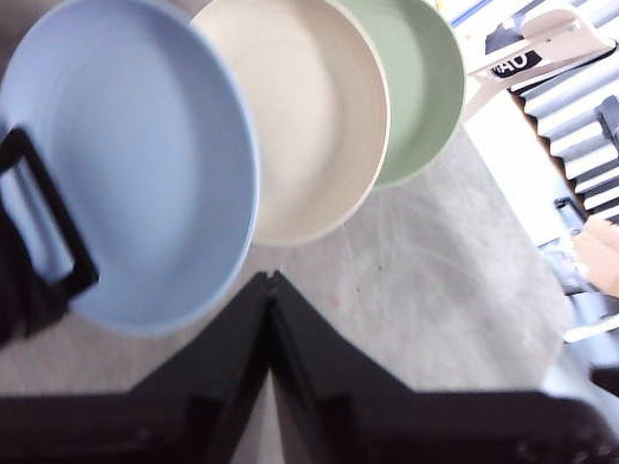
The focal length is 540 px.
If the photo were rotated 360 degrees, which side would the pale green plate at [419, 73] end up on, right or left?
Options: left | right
right
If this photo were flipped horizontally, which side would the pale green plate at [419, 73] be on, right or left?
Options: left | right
left
